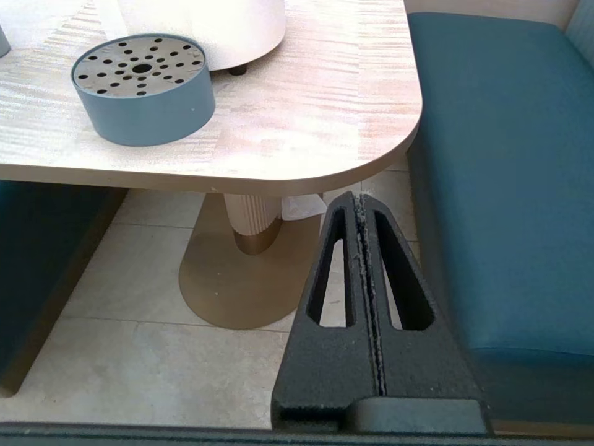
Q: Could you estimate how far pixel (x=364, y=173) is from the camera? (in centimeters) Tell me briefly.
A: Seen from the camera, pixel (x=364, y=173) lies at a depth of 35.7 cm.
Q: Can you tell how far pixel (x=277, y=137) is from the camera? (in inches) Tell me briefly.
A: The camera is separated from pixel (x=277, y=137) by 14.9 in.
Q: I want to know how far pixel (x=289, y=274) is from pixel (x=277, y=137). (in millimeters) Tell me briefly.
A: A string stretched from pixel (x=289, y=274) to pixel (x=277, y=137) would measure 799 mm.
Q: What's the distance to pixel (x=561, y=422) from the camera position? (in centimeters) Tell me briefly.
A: Along the camera's viewing axis, pixel (x=561, y=422) is 72.1 cm out.
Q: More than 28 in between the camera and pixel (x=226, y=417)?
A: Yes
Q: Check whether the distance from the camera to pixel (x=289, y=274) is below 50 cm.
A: No
